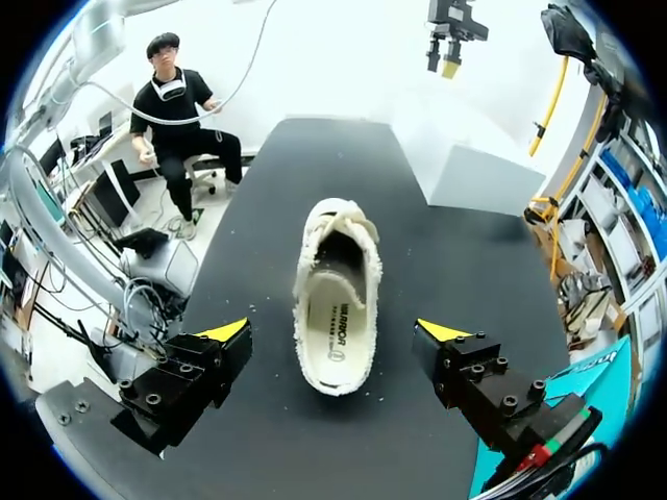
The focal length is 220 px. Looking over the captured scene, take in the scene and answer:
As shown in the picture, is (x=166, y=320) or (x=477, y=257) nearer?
(x=477, y=257)

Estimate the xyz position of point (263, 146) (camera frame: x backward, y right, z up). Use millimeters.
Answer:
(-517, -185, 265)

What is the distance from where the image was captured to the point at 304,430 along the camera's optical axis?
177 mm

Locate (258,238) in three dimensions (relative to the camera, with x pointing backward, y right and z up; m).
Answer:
(-0.333, -0.117, 0.014)

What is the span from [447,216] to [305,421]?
16.03 inches

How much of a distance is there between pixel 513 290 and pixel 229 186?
65.39 inches

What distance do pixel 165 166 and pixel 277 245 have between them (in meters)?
1.160

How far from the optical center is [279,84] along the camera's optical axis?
1227mm

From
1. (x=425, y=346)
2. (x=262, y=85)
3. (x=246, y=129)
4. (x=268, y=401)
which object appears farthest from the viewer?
(x=246, y=129)

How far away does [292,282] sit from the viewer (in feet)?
0.950

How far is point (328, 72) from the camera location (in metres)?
1.148

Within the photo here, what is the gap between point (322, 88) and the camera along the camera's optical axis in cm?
124.5

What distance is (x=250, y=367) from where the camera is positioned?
0.218 meters

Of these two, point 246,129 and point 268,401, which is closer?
point 268,401

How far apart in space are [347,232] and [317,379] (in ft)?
0.535

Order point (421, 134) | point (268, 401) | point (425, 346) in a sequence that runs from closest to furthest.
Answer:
point (425, 346)
point (268, 401)
point (421, 134)

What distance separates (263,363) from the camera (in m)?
0.223

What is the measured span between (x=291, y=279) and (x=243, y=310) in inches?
3.07

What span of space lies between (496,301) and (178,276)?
1141 mm

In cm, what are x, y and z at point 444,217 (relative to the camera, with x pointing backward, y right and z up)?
(-38.0, 21.2, 5.7)

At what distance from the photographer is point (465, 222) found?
377 millimetres

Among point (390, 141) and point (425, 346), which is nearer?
point (425, 346)

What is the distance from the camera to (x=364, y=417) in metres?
0.189
